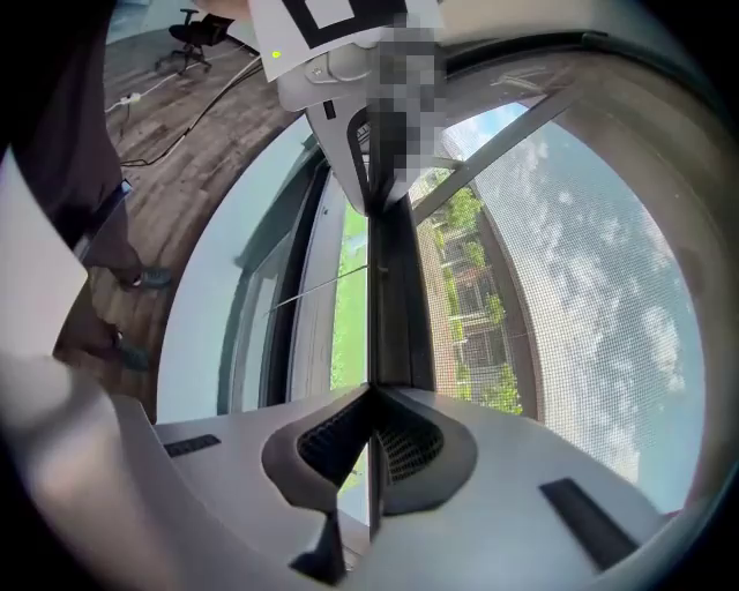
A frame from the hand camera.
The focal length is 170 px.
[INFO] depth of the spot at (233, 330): 75cm
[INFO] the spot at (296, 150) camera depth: 136cm
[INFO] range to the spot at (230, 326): 74cm
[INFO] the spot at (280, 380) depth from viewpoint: 20cm
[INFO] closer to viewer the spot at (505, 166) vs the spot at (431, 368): The spot at (431, 368)
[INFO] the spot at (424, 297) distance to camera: 12cm
